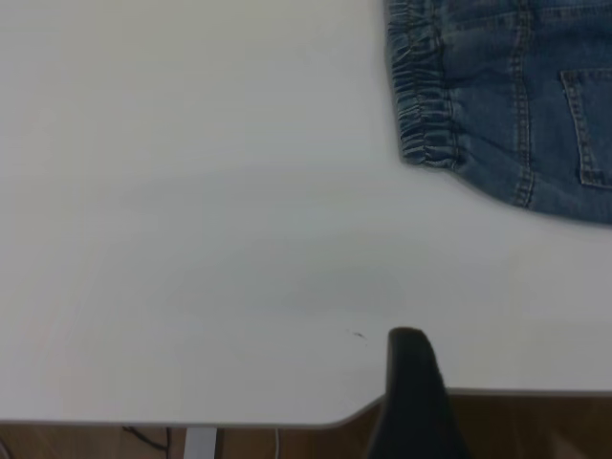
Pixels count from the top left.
distance camera to the point at [206, 75]:
466 millimeters
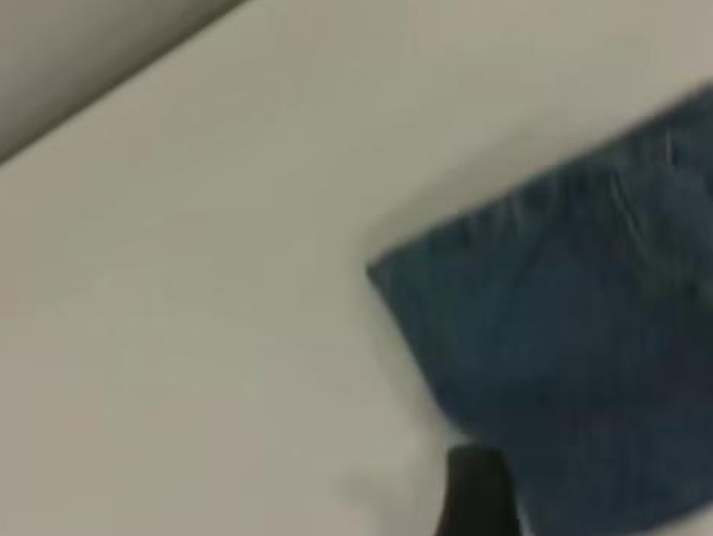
distance camera to the point at [199, 390]:
510 millimeters
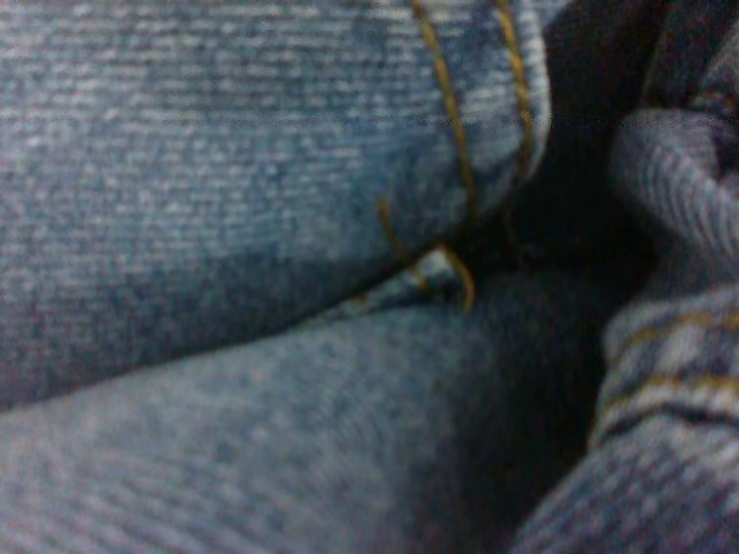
distance camera to the point at [448, 503]:
90 millimeters
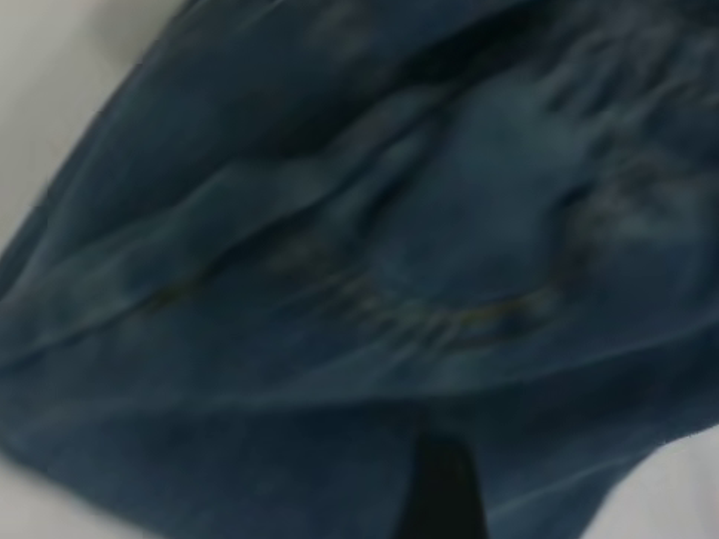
distance camera to the point at [63, 15]:
368 millimeters
